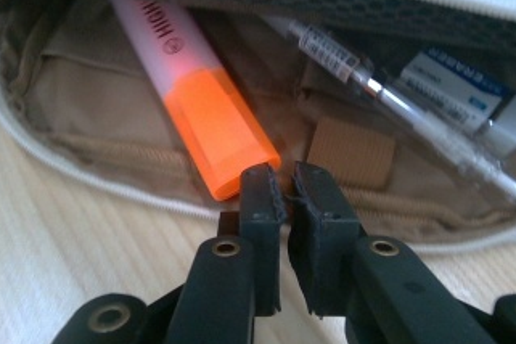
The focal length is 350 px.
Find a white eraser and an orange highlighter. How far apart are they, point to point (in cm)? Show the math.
White eraser: pixel (466, 95), depth ≈ 11.3 cm
Orange highlighter: pixel (209, 116), depth ≈ 11.8 cm
Gap across the image ≈ 8.4 cm
Depth gap = 11.8 − 11.3 = 0.5 cm
Straight-line distance = √(gap across the image² + depth gap²) = √(8.4² + 0.5²) = 8.4 cm
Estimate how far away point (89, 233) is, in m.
0.121
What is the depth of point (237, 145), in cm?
10.3
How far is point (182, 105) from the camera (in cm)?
12.1
